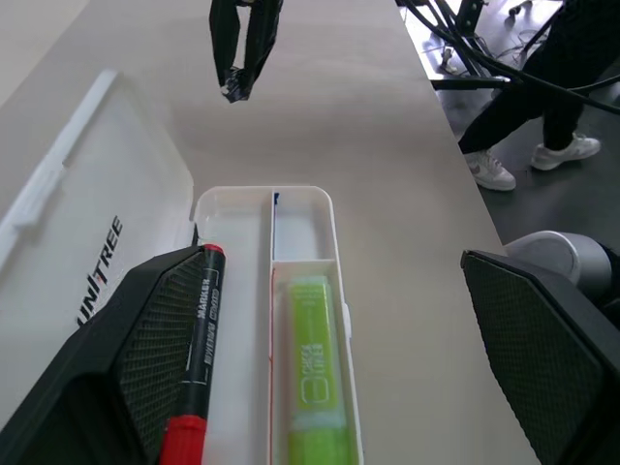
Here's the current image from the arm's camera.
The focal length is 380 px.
What's the distance from my viewpoint to the lime-green highlighter at pixel column 312, row 368 in m? Digits only.
Answer: 0.170
Depth to the spot at column 353, row 204, please. Answer in m. Digits only.
Answer: 0.254
Range to the spot at column 117, row 332 in m? Digits only.
Answer: 0.062
Which one is more in the foreground, the spot at column 487, row 220 or the spot at column 302, row 368?
Answer: spot at column 302, row 368
Along the viewing direction, how far away is the spot at column 422, row 435 in m? Digits only.
Answer: 0.168
What depth does the camera see the spot at column 16, row 218 at in m? Digits only.
Answer: 0.110
